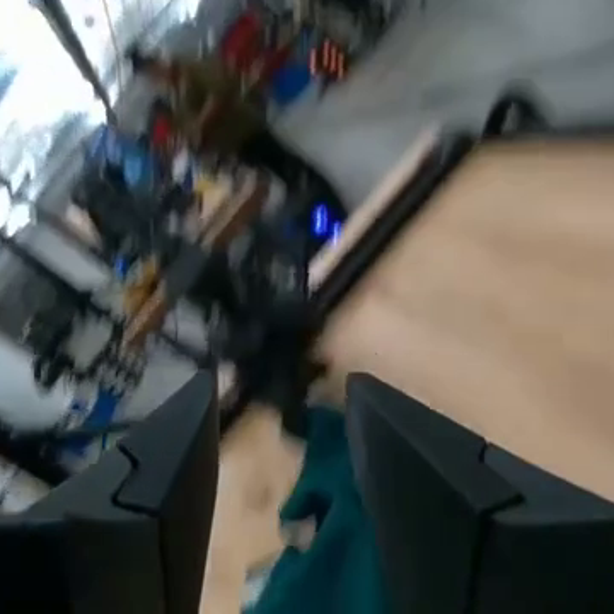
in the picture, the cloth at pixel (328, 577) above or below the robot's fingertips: below
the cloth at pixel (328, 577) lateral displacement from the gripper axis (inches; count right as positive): +2.4
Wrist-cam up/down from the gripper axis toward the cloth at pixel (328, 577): down
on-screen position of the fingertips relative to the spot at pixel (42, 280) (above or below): below
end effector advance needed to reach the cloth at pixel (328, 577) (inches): 9.4
